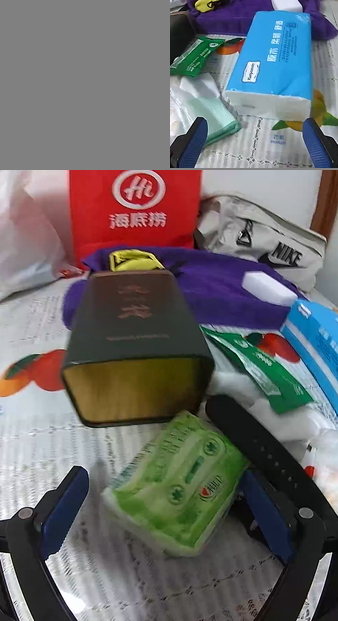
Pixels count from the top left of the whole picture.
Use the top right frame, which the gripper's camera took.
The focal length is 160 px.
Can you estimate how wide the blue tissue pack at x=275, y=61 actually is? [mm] around 85mm
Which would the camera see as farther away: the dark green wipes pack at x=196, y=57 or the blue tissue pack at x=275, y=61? the dark green wipes pack
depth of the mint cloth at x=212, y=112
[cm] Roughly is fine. around 20cm
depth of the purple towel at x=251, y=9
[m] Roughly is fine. around 0.36m
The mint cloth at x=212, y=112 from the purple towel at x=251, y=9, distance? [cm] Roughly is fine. around 27cm
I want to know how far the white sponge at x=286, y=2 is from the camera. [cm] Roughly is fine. around 30cm
